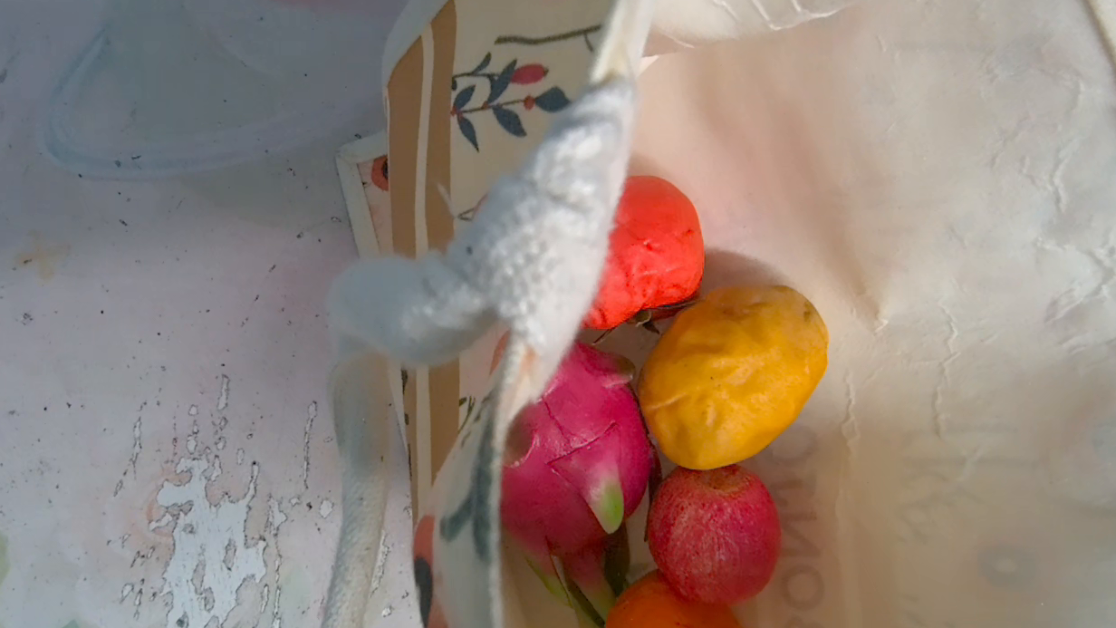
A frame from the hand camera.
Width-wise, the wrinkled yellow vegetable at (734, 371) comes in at 64 millimetres.
